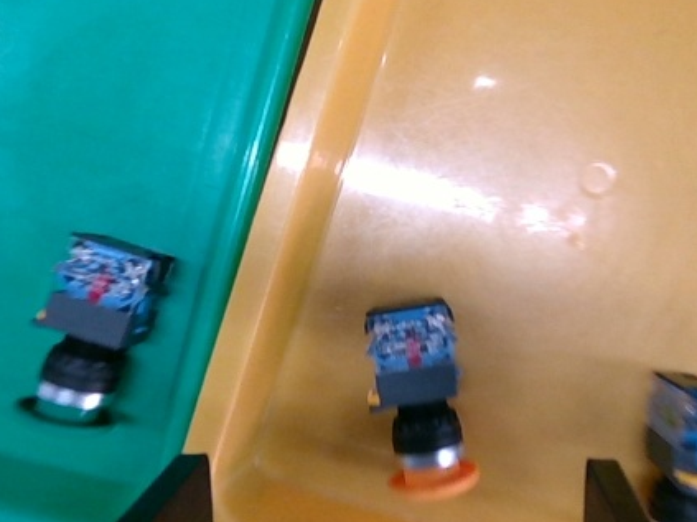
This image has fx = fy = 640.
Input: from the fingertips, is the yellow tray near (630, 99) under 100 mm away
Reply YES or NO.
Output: NO.
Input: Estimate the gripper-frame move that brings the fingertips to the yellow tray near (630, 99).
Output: 94 mm to the right, 109 mm up, 134 mm forward.
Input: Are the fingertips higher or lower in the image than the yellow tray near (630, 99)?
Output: Lower.
